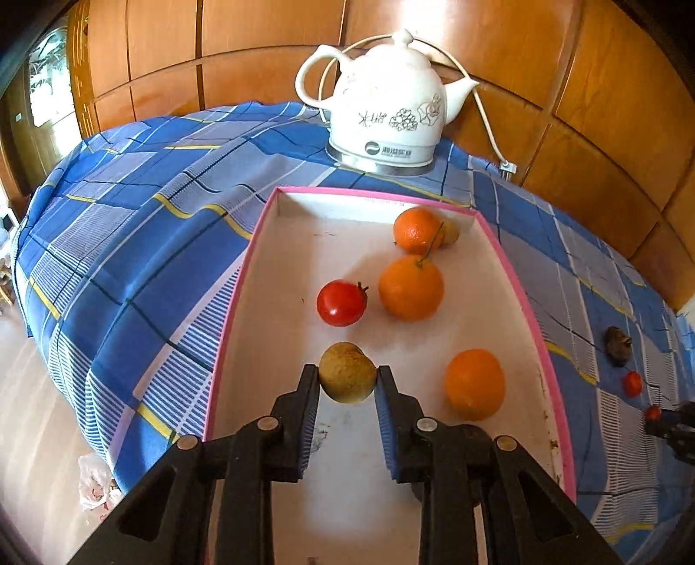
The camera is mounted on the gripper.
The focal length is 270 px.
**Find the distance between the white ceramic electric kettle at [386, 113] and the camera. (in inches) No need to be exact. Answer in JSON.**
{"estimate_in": 9}

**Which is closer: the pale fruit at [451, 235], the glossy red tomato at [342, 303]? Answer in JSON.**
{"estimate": "glossy red tomato"}

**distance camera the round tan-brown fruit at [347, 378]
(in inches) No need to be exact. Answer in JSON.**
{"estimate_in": 4}

